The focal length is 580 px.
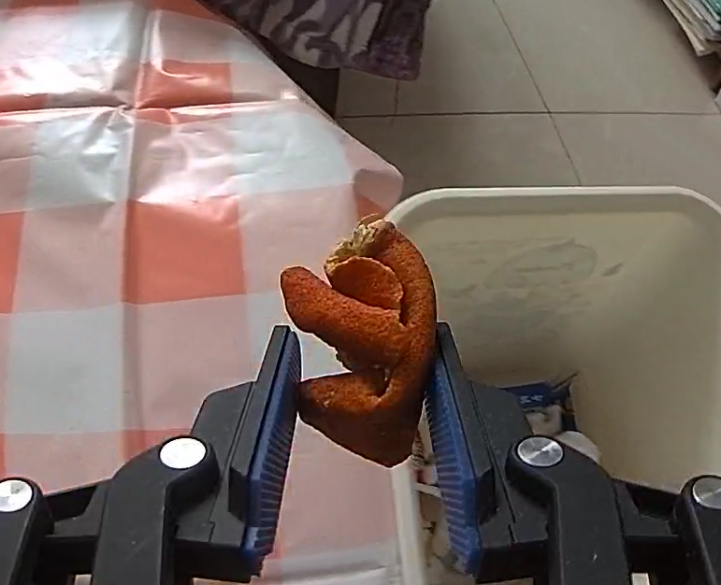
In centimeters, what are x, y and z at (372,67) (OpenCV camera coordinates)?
(1.1, -19.7, 47.9)

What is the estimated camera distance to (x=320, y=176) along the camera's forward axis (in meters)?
0.28

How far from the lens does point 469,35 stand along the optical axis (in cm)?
74.1

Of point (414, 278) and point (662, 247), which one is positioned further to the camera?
point (662, 247)

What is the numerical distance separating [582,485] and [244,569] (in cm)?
4.6

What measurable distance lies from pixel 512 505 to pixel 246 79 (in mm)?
302

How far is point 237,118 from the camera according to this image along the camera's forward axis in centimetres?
29.8

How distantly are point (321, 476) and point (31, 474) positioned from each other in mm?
118

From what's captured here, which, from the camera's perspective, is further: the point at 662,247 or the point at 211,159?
the point at 662,247

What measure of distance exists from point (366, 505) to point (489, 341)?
0.24 metres

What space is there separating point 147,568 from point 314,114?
284mm

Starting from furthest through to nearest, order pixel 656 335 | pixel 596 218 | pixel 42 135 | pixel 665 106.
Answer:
pixel 665 106, pixel 656 335, pixel 596 218, pixel 42 135

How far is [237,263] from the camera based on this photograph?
0.829ft

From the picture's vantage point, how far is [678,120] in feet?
2.33

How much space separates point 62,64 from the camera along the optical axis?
29.8 cm

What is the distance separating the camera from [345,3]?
15.74 inches

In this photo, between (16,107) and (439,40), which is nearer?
(16,107)

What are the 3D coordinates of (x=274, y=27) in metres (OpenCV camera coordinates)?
(-0.071, -0.213, 0.428)

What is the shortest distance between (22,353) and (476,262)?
0.798ft

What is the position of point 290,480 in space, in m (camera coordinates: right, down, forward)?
(-0.026, 0.073, 0.213)

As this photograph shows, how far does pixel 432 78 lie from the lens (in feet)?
2.27

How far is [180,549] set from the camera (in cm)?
6.8

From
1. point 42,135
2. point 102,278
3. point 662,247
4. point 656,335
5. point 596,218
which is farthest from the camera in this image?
point 656,335
